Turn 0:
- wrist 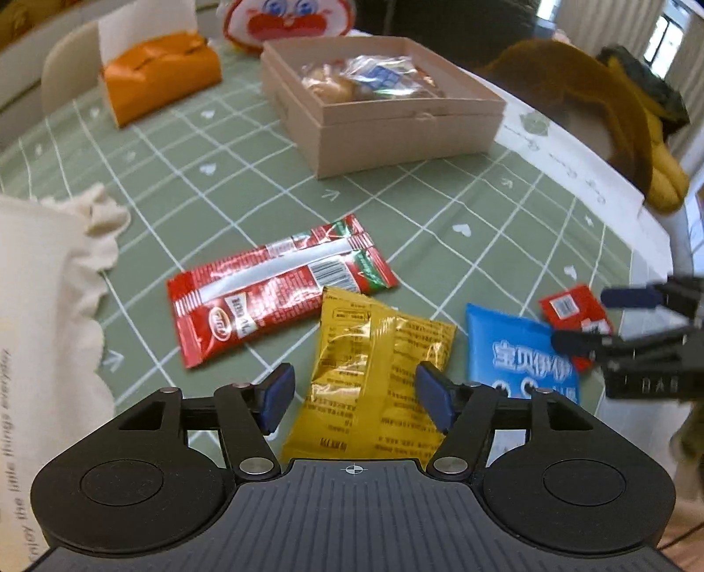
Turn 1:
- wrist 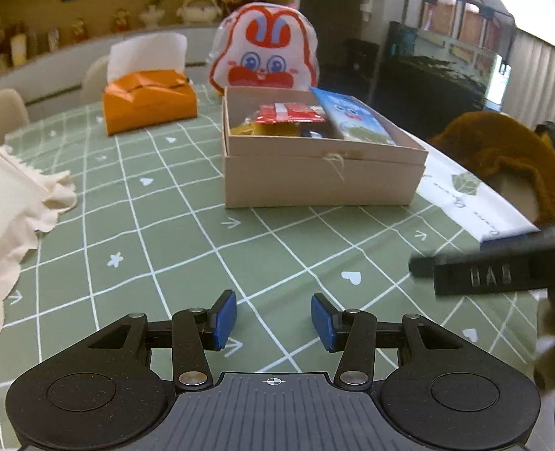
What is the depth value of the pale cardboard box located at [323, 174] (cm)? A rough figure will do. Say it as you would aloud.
twenty-four centimetres
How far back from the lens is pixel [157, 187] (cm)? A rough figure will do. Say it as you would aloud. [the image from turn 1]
twenty-six centimetres
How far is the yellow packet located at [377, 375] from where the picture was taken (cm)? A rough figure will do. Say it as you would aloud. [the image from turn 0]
fifteen centimetres
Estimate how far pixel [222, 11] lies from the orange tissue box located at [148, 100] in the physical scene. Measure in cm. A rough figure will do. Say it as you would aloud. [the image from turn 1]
one hundred twenty-four centimetres
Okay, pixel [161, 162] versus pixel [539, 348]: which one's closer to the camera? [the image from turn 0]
pixel [539, 348]
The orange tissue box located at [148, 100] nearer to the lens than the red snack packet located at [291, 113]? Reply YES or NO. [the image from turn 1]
NO
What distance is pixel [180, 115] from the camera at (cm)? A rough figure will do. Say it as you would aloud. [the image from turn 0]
thirty centimetres
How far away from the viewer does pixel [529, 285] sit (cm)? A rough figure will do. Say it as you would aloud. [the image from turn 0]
twenty-three centimetres
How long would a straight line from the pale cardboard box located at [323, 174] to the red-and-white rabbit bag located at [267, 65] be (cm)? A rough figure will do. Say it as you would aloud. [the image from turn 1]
thirty-three centimetres
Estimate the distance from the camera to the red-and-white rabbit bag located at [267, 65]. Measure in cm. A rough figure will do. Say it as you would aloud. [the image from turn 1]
forty-four centimetres
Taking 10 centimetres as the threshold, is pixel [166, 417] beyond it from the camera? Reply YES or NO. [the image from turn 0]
NO
